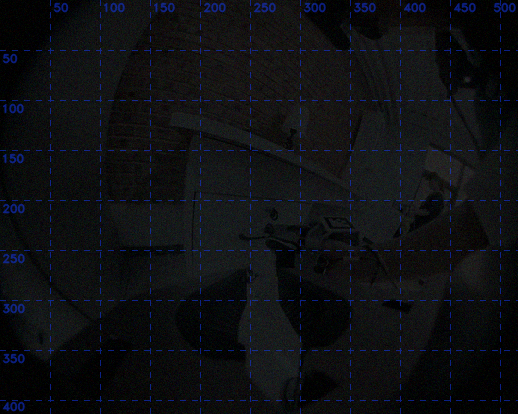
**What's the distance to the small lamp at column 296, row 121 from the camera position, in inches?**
It's roughly 23.6 inches from the lens.

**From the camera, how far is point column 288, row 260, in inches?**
Looks like 8.4 inches.

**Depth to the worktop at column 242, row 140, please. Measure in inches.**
That's 4.4 inches.

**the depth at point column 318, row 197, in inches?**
Looks like 14.0 inches.

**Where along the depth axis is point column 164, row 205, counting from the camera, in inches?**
I'd estimate 22.6 inches.

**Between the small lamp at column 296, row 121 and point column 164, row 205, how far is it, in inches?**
The distance is about 35.0 inches.

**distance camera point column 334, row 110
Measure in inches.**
It's about 35.0 inches away.

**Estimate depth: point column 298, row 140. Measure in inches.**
33.9 inches from the camera.

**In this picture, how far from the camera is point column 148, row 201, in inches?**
Its depth is about 20.4 inches.

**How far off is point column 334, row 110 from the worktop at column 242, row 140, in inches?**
Close to 54.8 inches.

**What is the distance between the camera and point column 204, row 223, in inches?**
7.8 inches, roughly.

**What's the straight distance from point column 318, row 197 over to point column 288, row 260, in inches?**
My estimate is 9.1 inches.

